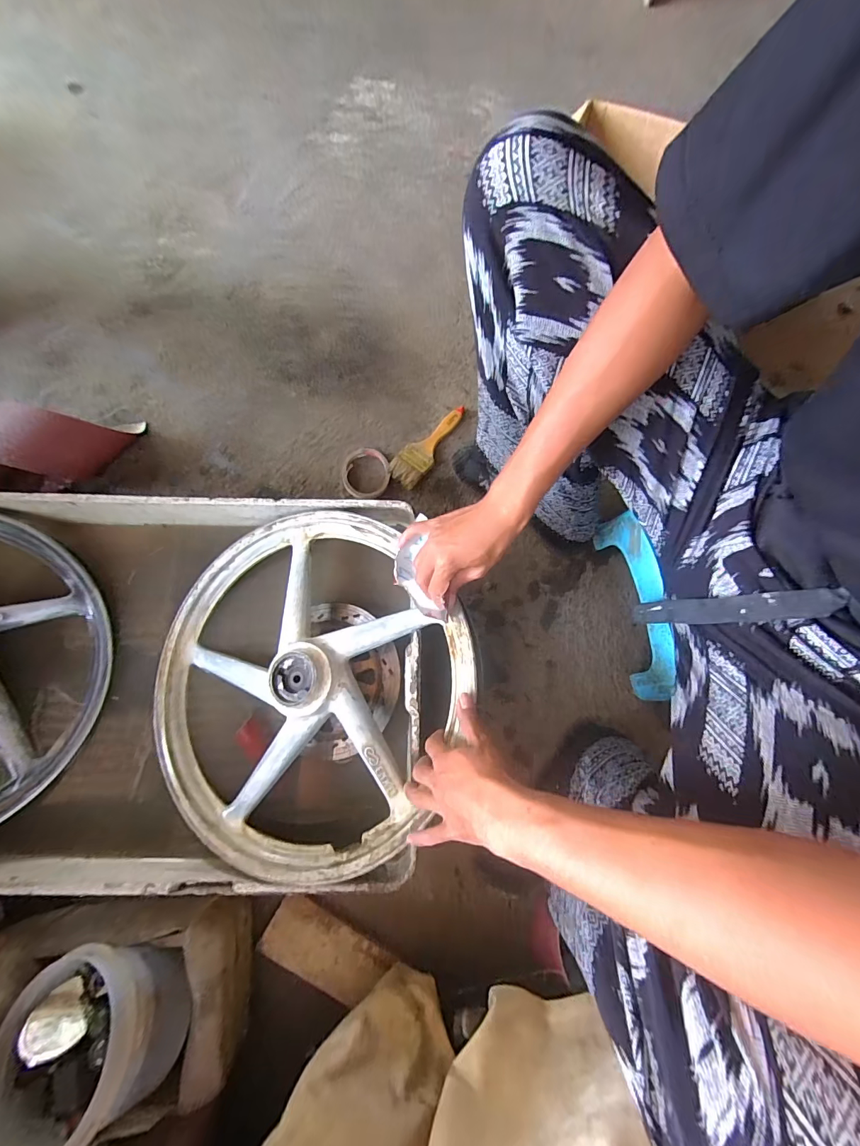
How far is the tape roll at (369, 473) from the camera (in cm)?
72.0
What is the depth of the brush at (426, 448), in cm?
73.5
